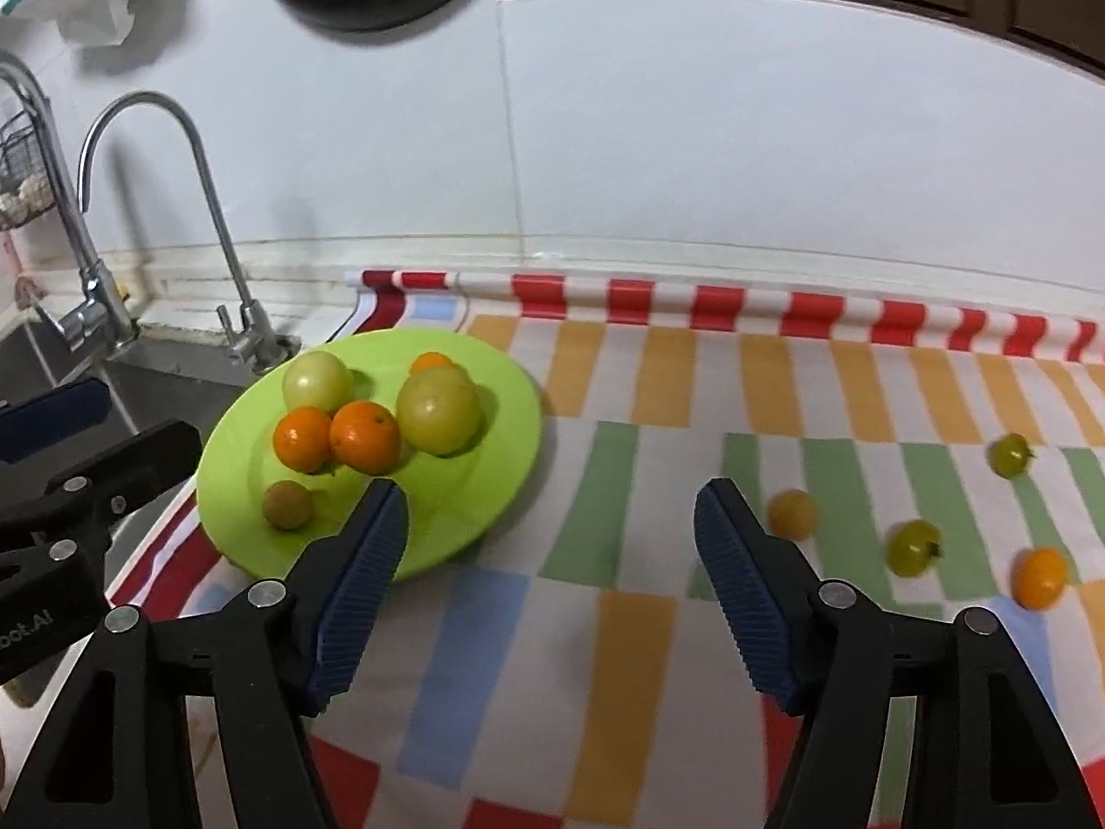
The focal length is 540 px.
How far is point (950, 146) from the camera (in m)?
0.292
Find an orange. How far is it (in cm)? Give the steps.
Pixel: (366, 439)
Endpoints: (365, 400), (365, 473)
Apparent span = 473 - 400 = 73 px
Actual span ≈ 4.1 cm
Depth = focal length * actual span / apparent span = 540 * 4.1 / 73 = 30.3 cm
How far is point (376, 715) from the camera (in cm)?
18.0
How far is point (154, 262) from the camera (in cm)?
53.8
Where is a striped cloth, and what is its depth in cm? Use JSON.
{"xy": [550, 708], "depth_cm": 18.5}
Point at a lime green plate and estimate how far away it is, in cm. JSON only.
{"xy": [458, 494], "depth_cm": 27.5}
